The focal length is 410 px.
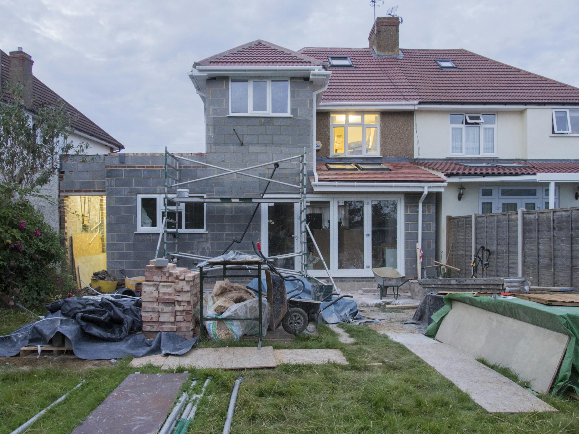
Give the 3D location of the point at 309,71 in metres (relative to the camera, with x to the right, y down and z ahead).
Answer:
(0.50, -3.58, 10.05)

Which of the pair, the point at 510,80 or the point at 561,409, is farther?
the point at 510,80

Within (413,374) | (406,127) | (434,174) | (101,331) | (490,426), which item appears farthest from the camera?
(406,127)

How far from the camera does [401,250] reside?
423 inches

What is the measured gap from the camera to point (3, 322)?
6324mm

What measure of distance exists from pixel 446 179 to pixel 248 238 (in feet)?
17.0

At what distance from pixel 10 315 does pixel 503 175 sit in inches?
471

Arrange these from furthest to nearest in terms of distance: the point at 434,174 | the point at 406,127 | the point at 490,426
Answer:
the point at 406,127 > the point at 434,174 > the point at 490,426

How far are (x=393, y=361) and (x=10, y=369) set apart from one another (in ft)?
14.6

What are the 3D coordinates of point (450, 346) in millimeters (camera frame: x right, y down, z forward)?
(2234, 1798, 5676)

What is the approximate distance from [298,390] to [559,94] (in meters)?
14.2

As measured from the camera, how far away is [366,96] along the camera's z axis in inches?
492

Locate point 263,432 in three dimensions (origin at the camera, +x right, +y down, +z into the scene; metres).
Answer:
(-0.21, 1.73, 3.28)

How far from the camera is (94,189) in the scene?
33.3ft

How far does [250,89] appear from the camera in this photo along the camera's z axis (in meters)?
10.3

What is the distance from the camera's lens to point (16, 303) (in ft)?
22.9

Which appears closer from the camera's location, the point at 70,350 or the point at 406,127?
the point at 70,350

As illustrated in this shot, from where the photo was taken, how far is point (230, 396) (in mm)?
3885

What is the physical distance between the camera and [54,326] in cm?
540

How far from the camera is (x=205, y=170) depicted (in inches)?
400

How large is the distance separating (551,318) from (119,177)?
9129 millimetres

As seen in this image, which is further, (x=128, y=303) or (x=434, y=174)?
(x=434, y=174)

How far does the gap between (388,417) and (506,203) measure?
10.7 meters
